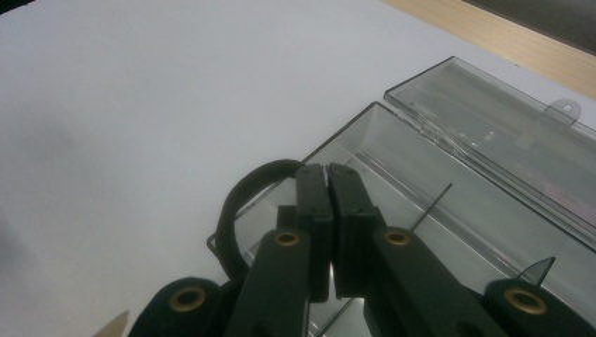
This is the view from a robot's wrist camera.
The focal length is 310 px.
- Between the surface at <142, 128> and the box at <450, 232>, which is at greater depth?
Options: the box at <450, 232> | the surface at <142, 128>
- the surface at <142, 128>
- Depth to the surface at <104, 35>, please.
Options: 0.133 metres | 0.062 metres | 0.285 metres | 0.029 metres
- 0.285 metres
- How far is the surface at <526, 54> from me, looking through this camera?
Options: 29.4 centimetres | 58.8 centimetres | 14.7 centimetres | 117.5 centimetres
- 29.4 centimetres
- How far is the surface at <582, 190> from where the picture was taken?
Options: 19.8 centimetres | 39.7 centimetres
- 19.8 centimetres
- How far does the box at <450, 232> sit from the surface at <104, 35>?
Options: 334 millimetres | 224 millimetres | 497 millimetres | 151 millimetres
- 334 millimetres
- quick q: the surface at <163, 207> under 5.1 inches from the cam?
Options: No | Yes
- No
